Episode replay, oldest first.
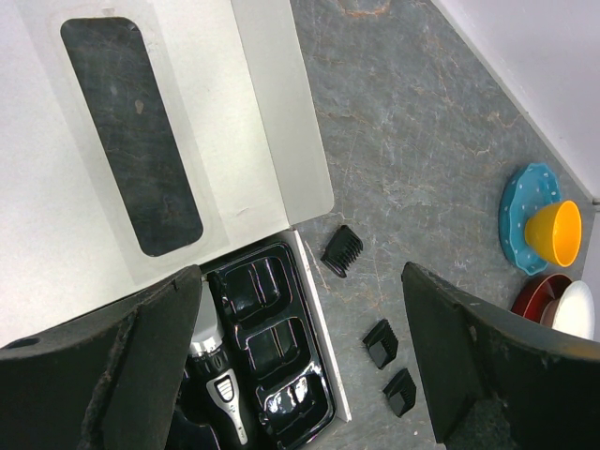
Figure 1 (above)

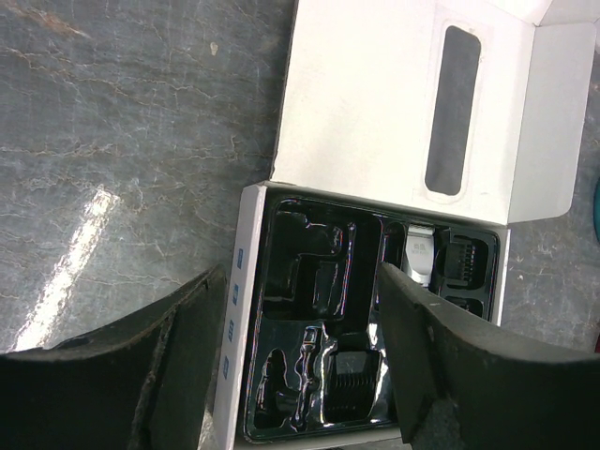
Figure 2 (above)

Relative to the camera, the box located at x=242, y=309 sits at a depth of 270 mm.
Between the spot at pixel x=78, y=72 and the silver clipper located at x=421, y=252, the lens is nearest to the spot at pixel x=78, y=72.
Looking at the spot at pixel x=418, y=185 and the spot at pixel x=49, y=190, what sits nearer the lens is the spot at pixel x=49, y=190.
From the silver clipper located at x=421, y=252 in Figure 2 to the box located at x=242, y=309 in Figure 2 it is 183 mm.
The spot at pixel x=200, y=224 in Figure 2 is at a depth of 312 mm.
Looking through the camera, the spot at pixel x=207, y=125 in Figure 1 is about 267 mm away.
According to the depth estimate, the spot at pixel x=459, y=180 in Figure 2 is 345 mm from the camera.
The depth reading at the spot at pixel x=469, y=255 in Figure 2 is 371 mm.
